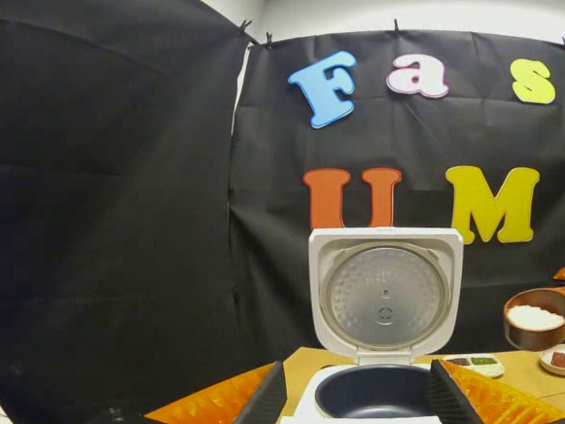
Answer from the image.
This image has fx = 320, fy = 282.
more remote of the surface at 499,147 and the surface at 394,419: The surface at 499,147
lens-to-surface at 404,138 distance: 36.7 in
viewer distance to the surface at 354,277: 17.1 in
